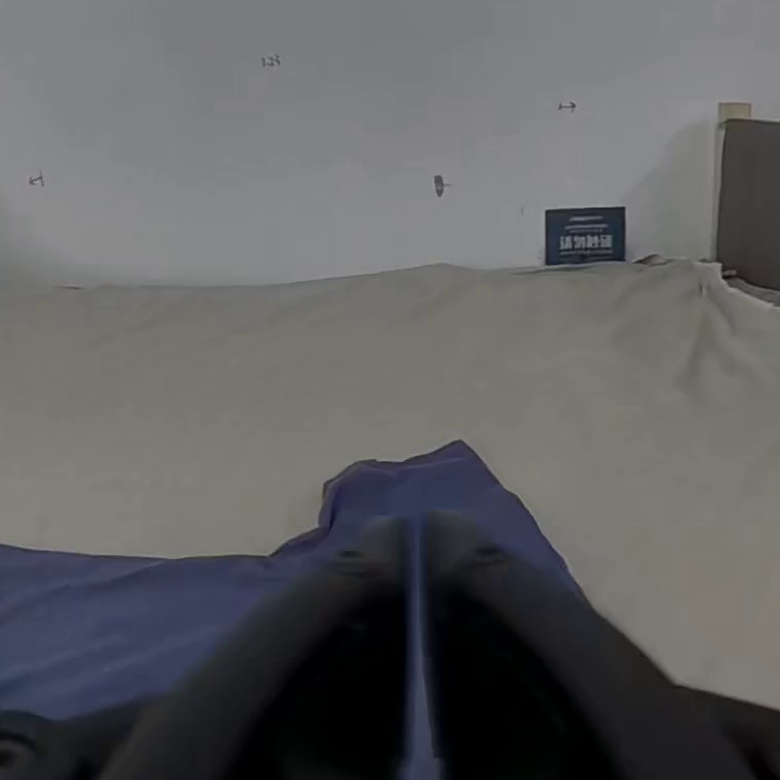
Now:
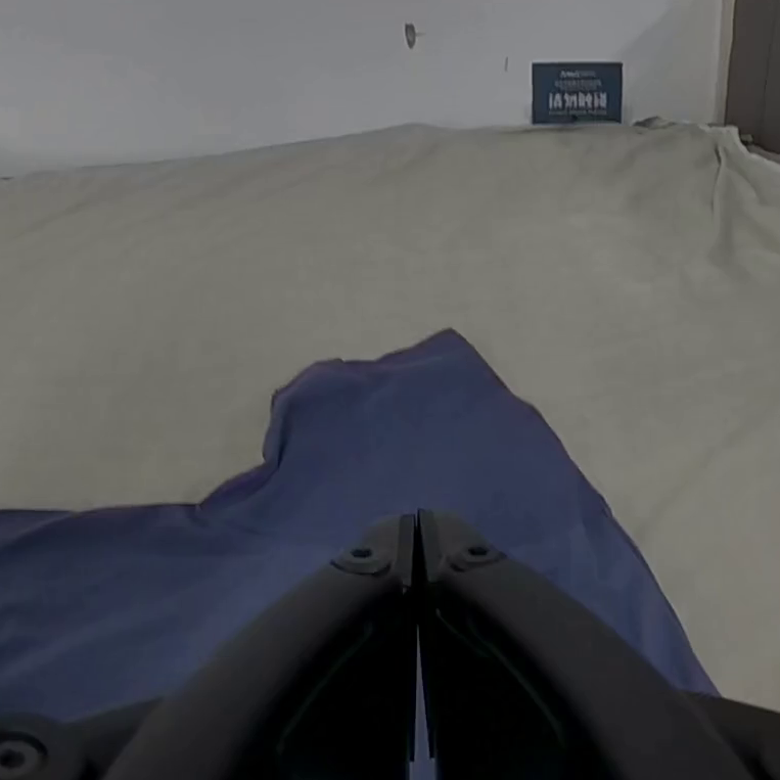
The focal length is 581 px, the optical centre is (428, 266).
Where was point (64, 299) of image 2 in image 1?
[145, 401]
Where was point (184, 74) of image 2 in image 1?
[239, 210]
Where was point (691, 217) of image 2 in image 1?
[667, 348]
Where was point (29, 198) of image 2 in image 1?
[99, 310]
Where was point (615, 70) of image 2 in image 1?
[620, 213]
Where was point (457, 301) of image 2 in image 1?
[467, 417]
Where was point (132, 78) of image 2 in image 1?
[192, 209]
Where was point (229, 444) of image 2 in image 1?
[290, 515]
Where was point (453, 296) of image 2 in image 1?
[464, 414]
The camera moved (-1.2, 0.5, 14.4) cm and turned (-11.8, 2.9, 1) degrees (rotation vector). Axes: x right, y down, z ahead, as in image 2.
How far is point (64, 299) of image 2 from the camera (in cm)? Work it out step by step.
In image 1: (145, 401)
Lens distortion: too large to triangulate
Depth ≈ 53.3 cm
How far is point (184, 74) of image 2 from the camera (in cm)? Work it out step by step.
In image 1: (239, 210)
Lens distortion: too large to triangulate
Depth ≈ 100.9 cm
